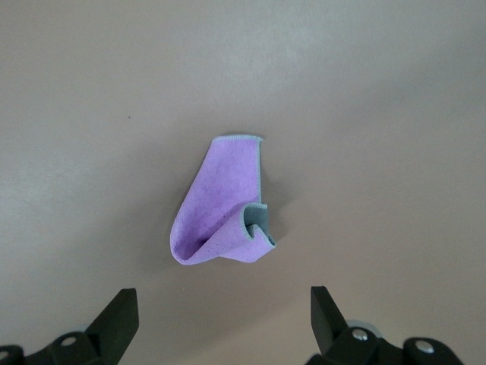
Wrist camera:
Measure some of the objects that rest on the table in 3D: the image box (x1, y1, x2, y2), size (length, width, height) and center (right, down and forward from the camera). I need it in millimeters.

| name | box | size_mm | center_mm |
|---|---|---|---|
| purple cloth | [170, 135, 275, 265] | [155, 122, 74] | [-20, 26, 346] |

